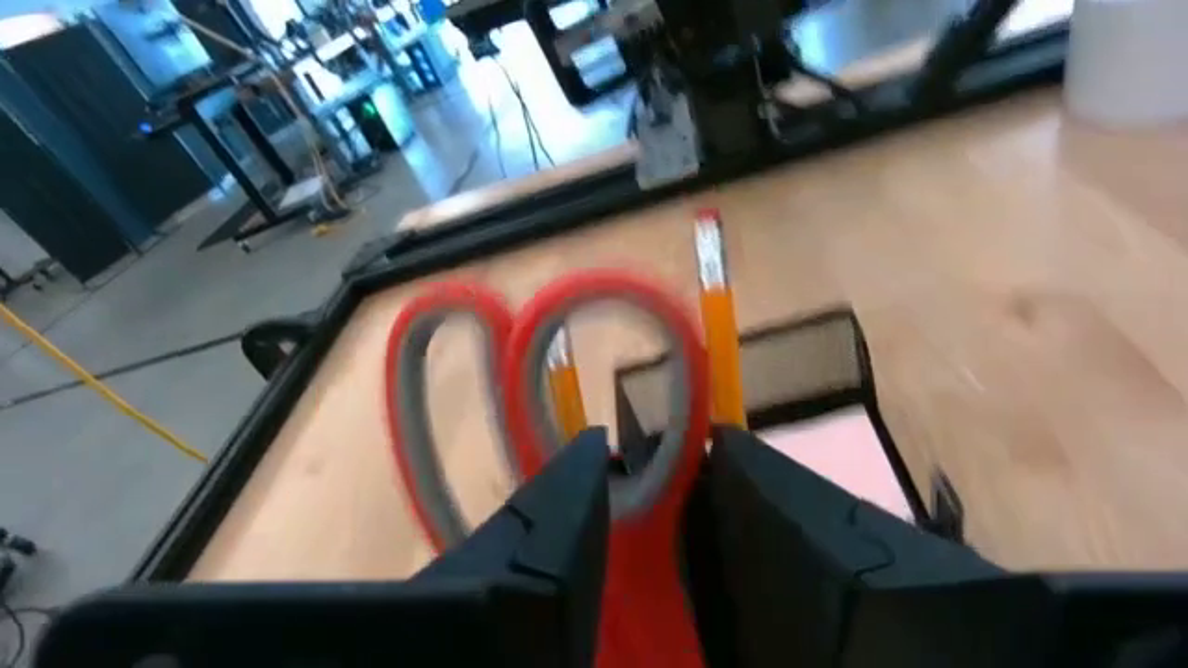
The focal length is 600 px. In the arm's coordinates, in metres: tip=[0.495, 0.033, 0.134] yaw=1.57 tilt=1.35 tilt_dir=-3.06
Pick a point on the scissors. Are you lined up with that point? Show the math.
Scissors: pixel (645, 609)
Spot straight below the gripper: (676, 498)
Gap right in the picture ≈ -0.013 m
Gap up in the picture ≈ -0.010 m
Picture right, in the arm's axes = (cos(yaw), sin(yaw)) = (cos(1.57), sin(1.57)) = (0.001, 1.000)
Picture up, in the arm's axes = (-sin(yaw), cos(yaw)) = (-1.000, 0.001)
Move = gap right * picture right + gap up * picture up = -0.013 * (0.001, 1.000) + (-0.010) * (-1.000, 0.001) = (0.010, -0.013) m
Target = tip + move = (0.495, 0.033) + (0.010, -0.013) = (0.505, 0.020) m
Length of the move = sqrt(0.010^2 + (-0.013)^2) = 0.016 m
Lined up (within 0.02 m)? 0.016 < 0.02, so yes
